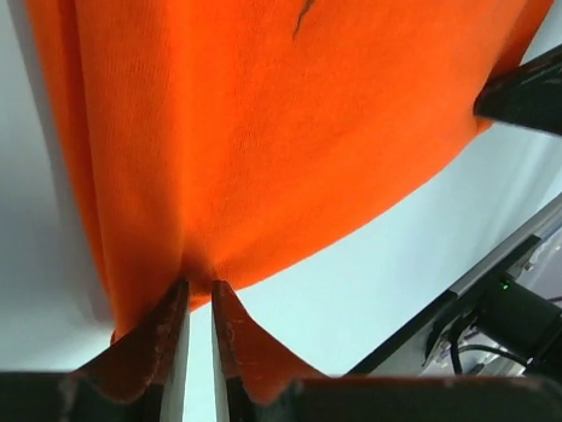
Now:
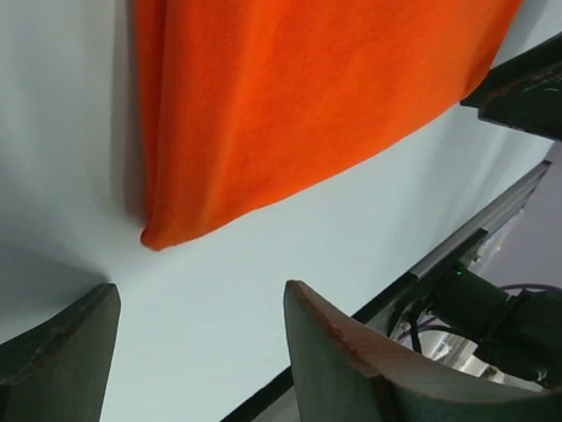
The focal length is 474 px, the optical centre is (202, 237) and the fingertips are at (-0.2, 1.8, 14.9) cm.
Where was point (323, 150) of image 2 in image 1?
[303, 233]
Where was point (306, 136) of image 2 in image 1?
[284, 223]
